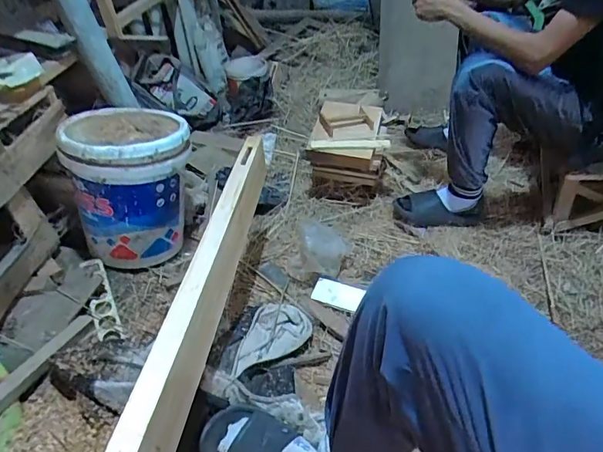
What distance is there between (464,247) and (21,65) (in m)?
1.161

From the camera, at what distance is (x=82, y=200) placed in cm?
103.9

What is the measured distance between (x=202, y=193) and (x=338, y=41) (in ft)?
3.528

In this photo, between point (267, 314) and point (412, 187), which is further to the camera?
point (412, 187)

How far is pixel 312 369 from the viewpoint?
0.904m

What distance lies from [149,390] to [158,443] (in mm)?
79

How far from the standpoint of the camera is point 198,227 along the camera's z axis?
128.9cm

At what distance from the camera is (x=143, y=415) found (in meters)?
0.546

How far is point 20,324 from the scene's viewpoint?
0.986 m

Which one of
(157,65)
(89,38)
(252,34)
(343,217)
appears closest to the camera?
(89,38)

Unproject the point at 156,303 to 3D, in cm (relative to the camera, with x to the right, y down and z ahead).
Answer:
(-35.7, 19.1, 108.7)

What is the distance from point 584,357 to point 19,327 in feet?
3.506

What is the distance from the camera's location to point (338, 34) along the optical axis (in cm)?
201.4

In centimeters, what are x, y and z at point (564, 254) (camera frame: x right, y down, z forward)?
(68.6, 7.3, 114.8)

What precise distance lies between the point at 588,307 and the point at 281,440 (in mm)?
788

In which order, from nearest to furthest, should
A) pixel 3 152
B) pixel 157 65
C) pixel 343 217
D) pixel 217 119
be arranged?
pixel 3 152 < pixel 343 217 < pixel 157 65 < pixel 217 119

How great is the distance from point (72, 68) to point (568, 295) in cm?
140.1

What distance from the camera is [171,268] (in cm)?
116.4

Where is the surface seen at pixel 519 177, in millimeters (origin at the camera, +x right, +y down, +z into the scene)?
(736, -163, 1488)

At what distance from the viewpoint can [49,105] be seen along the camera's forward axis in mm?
1035

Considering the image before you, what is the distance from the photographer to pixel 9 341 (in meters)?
0.947

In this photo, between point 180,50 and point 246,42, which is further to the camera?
point 246,42

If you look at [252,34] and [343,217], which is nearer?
[343,217]
